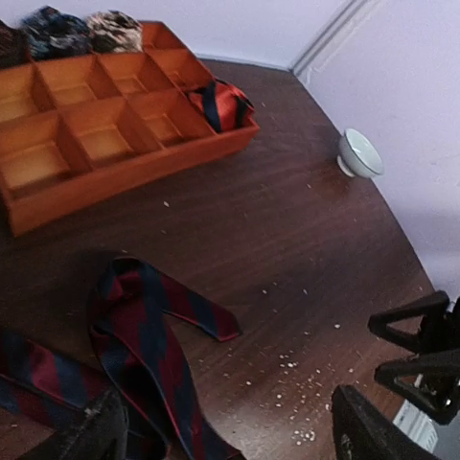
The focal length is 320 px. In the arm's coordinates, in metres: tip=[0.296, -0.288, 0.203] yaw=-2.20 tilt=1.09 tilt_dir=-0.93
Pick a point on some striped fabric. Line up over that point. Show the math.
Striped fabric: at (35, 382)
Where the gripper would land: (118, 410)
Offset right in the picture: about -0.071 m
Offset up in the picture: about 0.010 m
Picture right, in the arm's axes = (cos(yaw), sin(yaw)) = (cos(-2.20), sin(-2.20)) = (-0.589, -0.808)
Picture up, in the arm's axes = (-sin(yaw), cos(yaw)) = (0.808, -0.589)
Move = offset right * picture right + offset up * picture up = -0.071 * (-0.589, -0.808) + 0.010 * (0.808, -0.589) = (0.050, 0.051) m
Goal = tip + move = (0.296, -0.288) + (0.050, 0.051) = (0.346, -0.237) m
Length of the move = sqrt(0.050^2 + 0.051^2) = 0.071 m
Lined up already (within 0.02 m)? 0.071 >= 0.02, so no
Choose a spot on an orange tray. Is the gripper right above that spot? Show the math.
Orange tray: at (126, 114)
Where the gripper would land: (118, 410)
Offset right in the picture: about -0.056 m (measured parallel to the ground, though from here the point appears right of the landing spot)
Offset up in the picture: about 0.302 m
Picture right, in the arm's axes = (cos(yaw), sin(yaw)) = (cos(-2.20), sin(-2.20)) = (-0.589, -0.808)
Picture up, in the arm's axes = (-sin(yaw), cos(yaw)) = (0.808, -0.589)
Move = offset right * picture right + offset up * picture up = -0.056 * (-0.589, -0.808) + 0.302 * (0.808, -0.589) = (0.277, -0.133) m
Goal = tip + move = (0.296, -0.288) + (0.277, -0.133) = (0.573, -0.421) m
Length of the move = sqrt(0.277^2 + (-0.133)^2) = 0.307 m
Lined up (within 0.02 m)? 0.307 >= 0.02, so no
